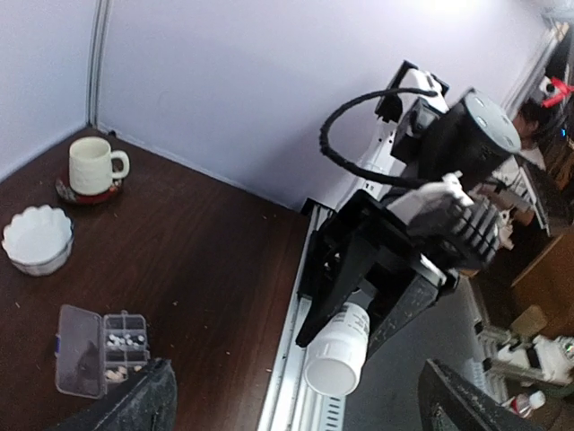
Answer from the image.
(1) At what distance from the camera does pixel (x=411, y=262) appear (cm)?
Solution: It's 18.5 cm away.
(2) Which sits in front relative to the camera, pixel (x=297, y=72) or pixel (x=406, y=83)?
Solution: Pixel (x=406, y=83) is nearer the lens.
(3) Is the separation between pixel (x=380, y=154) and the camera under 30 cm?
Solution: no
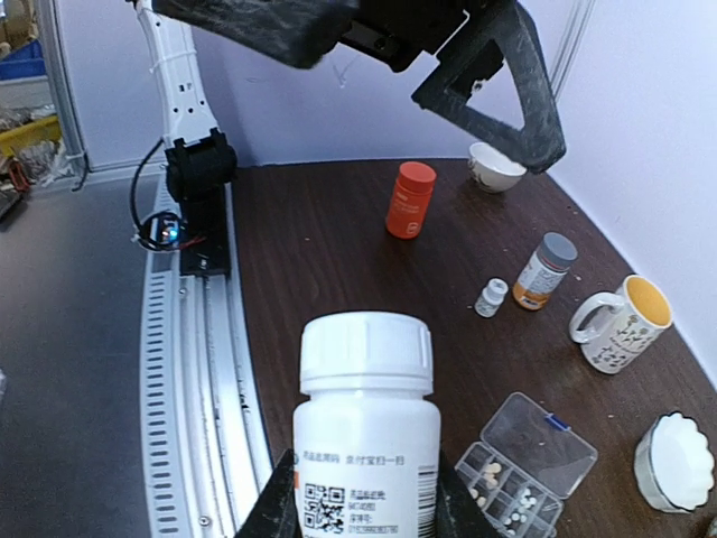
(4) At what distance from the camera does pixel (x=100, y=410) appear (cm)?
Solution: It's 31.7 cm away.
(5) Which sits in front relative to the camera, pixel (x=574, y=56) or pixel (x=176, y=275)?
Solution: Pixel (x=176, y=275) is nearer the lens.
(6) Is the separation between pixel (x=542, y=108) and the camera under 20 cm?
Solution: yes
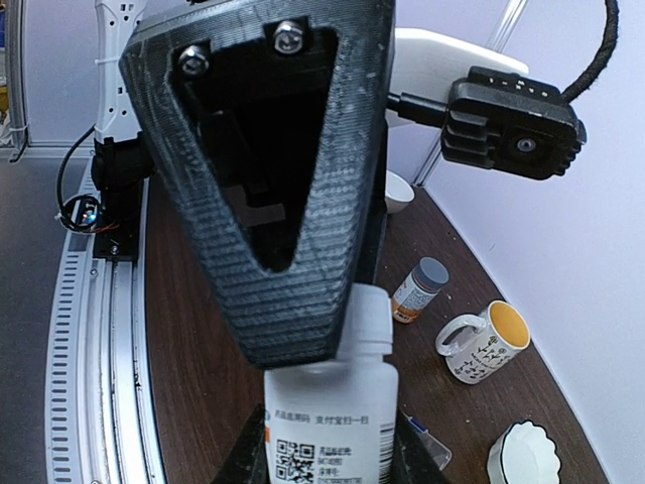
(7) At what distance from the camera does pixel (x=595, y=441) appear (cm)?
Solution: It's 46.9 cm away.
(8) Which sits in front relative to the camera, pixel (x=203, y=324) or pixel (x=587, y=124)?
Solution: Pixel (x=203, y=324) is nearer the lens.
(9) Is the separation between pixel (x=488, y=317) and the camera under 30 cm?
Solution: no
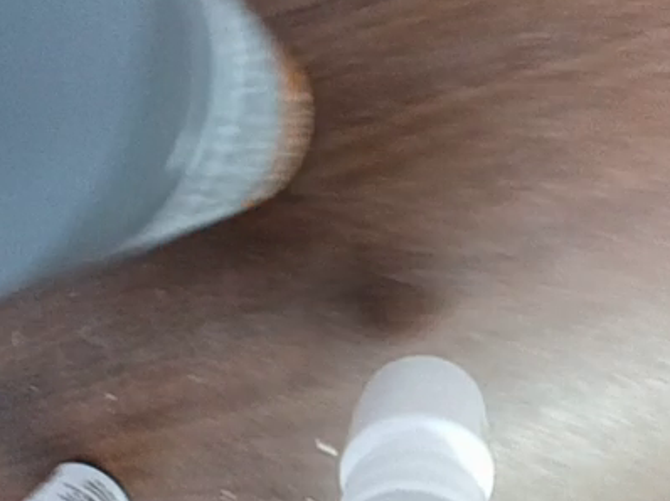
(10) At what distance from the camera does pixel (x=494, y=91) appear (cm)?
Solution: It's 14.9 cm away.
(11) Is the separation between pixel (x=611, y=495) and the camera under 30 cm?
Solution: yes
